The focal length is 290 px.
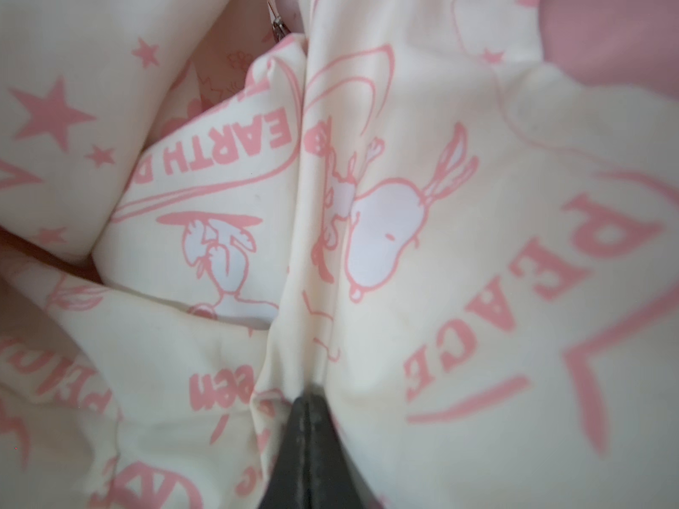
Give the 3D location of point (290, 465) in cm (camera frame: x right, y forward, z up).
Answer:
(-1.2, 6.5, -4.5)

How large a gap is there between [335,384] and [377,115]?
8.0 centimetres

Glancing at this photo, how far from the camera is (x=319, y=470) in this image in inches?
2.52

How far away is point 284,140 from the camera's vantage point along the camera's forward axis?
0.093 metres

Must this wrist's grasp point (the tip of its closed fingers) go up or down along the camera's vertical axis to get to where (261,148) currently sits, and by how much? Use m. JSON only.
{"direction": "up", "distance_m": 0.083}

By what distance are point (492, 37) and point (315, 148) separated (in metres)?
0.053

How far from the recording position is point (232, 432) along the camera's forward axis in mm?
106

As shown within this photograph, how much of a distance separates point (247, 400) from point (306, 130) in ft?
0.316

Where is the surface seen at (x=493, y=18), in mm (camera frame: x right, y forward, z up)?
(39, 78, 57)

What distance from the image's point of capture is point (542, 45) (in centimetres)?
7.3

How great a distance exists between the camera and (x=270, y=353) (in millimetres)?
101

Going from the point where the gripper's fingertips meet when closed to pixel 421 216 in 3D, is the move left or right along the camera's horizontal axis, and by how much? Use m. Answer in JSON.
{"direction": "right", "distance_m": 0.032}

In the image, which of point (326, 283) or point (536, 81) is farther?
point (326, 283)

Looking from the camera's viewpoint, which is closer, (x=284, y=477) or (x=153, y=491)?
(x=284, y=477)

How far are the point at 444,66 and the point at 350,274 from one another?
0.201 feet

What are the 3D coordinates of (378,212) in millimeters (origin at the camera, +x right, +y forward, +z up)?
(11, 87, 12)

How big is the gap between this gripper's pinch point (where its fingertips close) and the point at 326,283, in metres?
0.041

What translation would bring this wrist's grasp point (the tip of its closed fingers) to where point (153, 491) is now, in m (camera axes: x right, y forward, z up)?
(-0.060, 0.004, -0.033)

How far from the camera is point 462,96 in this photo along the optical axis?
0.253 feet

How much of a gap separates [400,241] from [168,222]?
3.17 inches

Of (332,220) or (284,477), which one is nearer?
(284,477)

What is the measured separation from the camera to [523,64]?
0.075m

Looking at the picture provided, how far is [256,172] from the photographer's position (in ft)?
0.309

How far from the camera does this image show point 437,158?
0.079m
